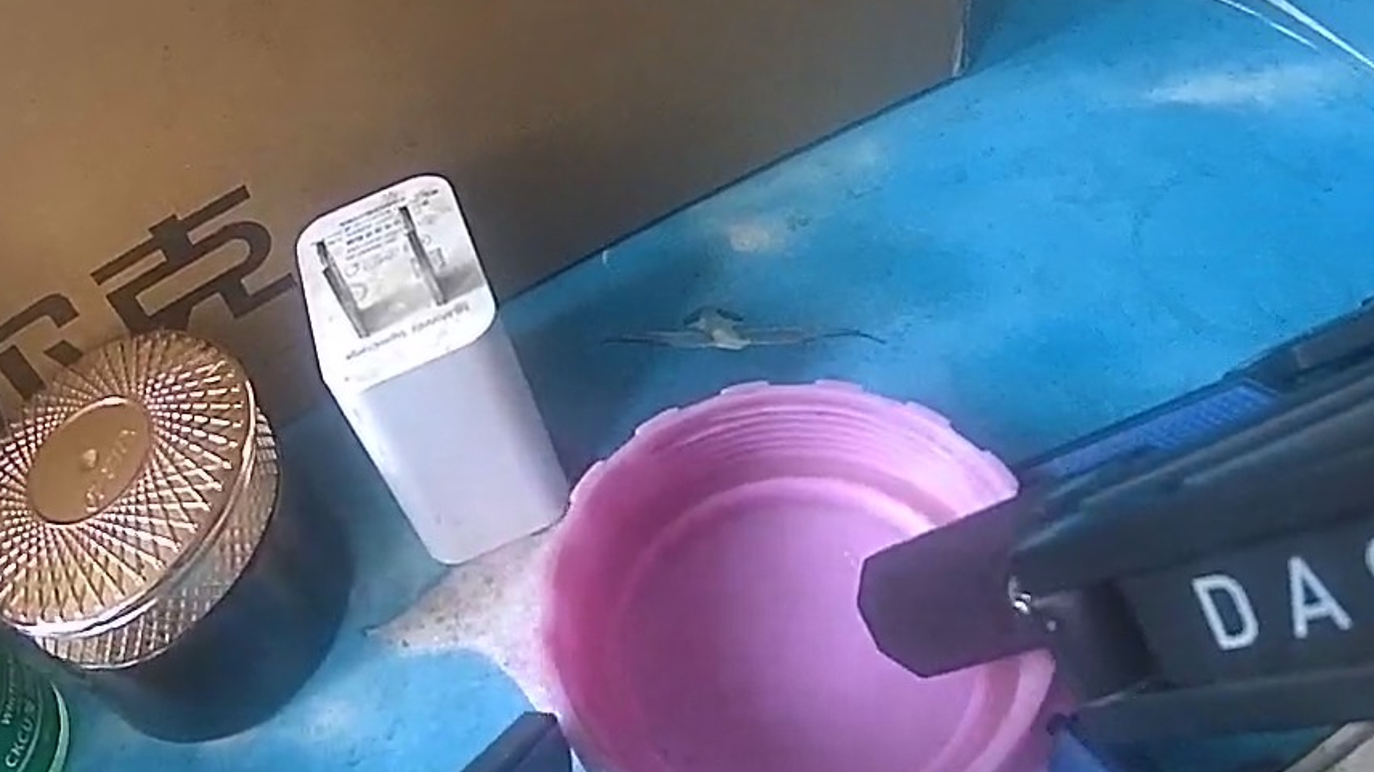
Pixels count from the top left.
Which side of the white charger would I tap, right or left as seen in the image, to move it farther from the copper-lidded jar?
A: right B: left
B
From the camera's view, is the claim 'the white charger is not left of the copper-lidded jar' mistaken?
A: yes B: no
B
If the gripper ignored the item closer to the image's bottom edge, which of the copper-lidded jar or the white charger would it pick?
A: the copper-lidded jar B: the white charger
B
